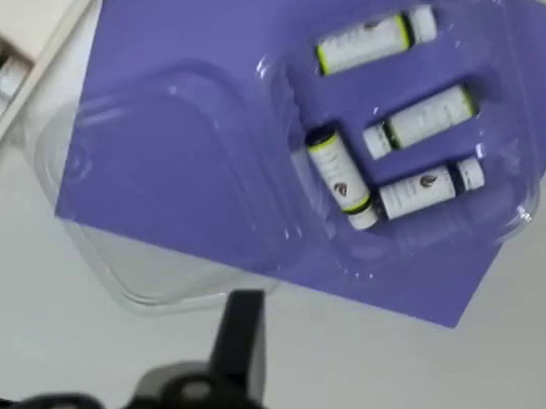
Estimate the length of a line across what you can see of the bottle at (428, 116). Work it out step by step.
True size ≈ 7.7 cm
Endpoints: (365, 145), (471, 98)
Size in pixels = √((471 - 365)² + (145 - 98)²) = 116 px
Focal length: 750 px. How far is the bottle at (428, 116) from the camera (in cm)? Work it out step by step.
Distance = focal length × true size / size in pixels = 750 × 7.7 / 116 = 49.8 cm
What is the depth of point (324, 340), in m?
0.627
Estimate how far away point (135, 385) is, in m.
0.630
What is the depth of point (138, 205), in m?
0.545
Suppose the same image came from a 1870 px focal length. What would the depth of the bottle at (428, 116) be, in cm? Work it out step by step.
Distance = focal length × true size / size in pixels = 1870 × 7.7 / 116 = 124.1 cm
